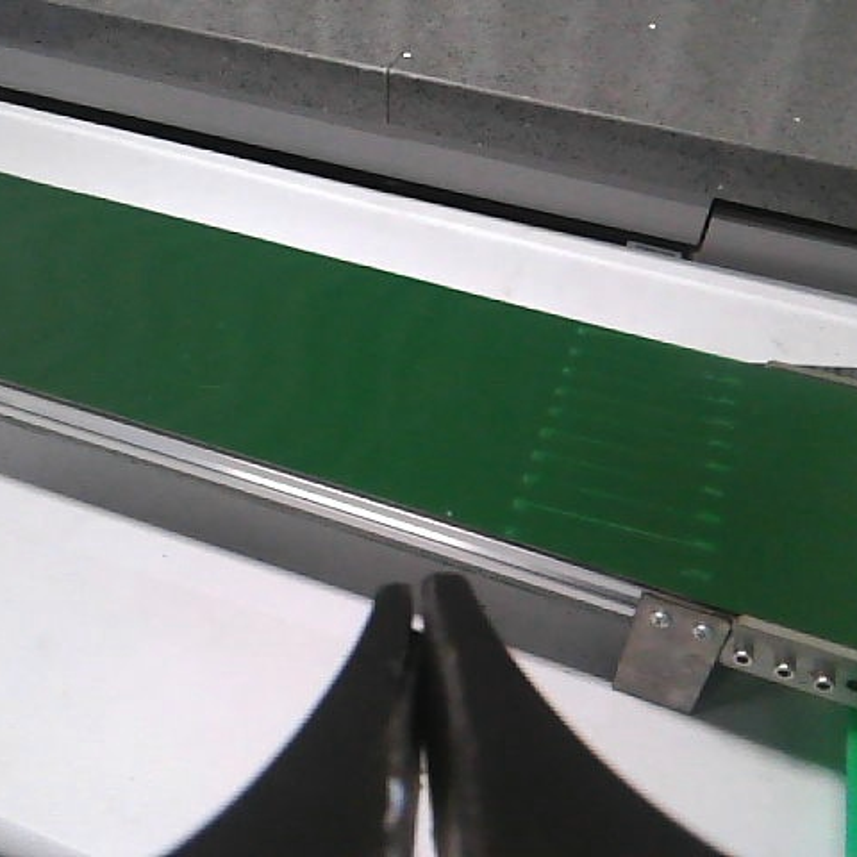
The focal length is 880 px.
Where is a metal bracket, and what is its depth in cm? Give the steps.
Position in the image: (675, 641)
Endpoints: (627, 638), (713, 666)
Size in the image = √((713 - 627)² + (666 - 638)²) = 90 px
True size ≈ 3.3 cm
Distance = focal length · true size / size in the image = 880 · 3.3 / 90 = 32.3 cm
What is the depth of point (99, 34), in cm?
63.3
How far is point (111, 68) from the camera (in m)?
0.652
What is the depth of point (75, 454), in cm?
43.0
